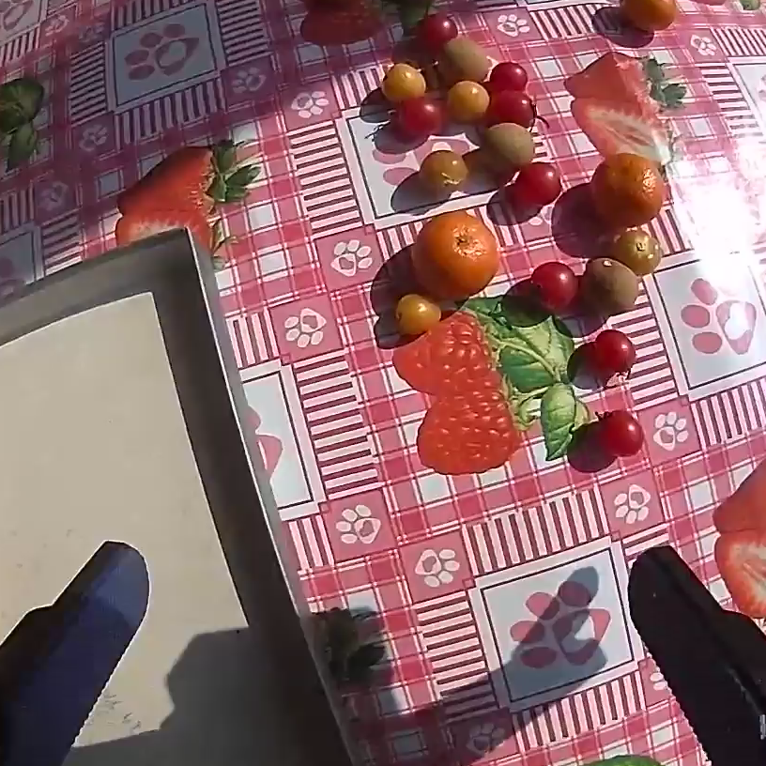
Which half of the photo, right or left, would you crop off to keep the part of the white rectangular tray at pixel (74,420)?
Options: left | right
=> right
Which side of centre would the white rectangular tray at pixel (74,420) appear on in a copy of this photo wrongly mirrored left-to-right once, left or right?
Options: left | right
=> right
